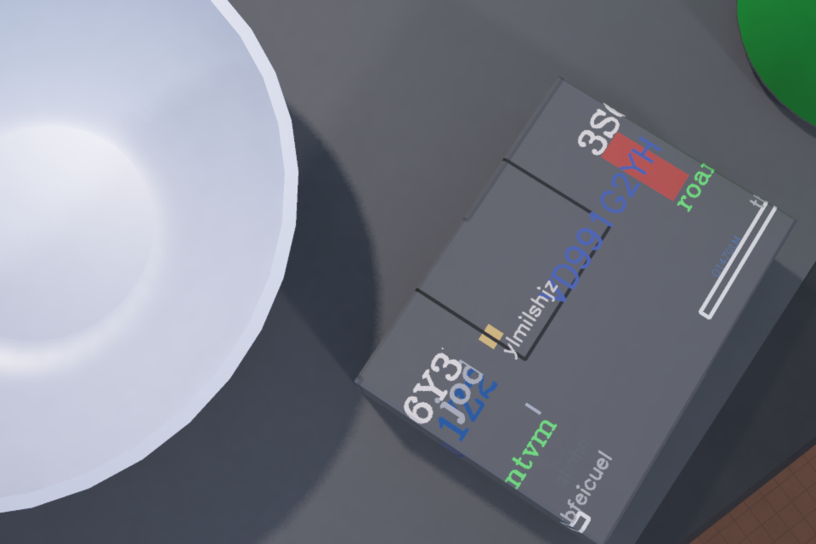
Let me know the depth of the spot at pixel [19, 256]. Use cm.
24
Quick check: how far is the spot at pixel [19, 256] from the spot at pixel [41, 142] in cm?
3
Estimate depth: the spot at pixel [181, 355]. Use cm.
22
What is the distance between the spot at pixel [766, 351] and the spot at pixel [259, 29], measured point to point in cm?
16
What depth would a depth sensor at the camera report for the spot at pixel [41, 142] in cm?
24
